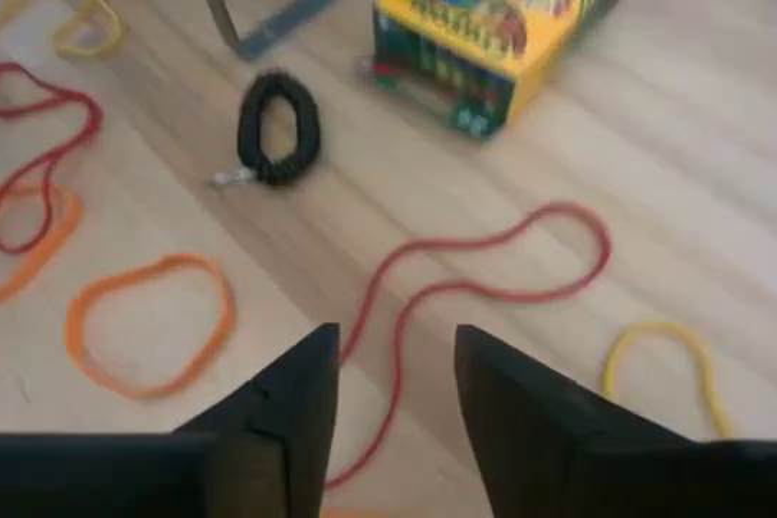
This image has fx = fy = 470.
> Which way in the frame, right or left, does the glossy crayon box at (466, 51) need to be nudged to align with the gripper?
left
> Moving the glossy crayon box at (466, 51) toward the grey metal stand at (248, 45): is that a move to the left or to the right in this view?
left
> Direction check: does moving the black coil to the glossy crayon box at (466, 51) mean going left or right in the image?
right
> Picture the gripper moving 20 cm forward the way it points: would its fingertips end up short of the grey metal stand at (248, 45)?
no
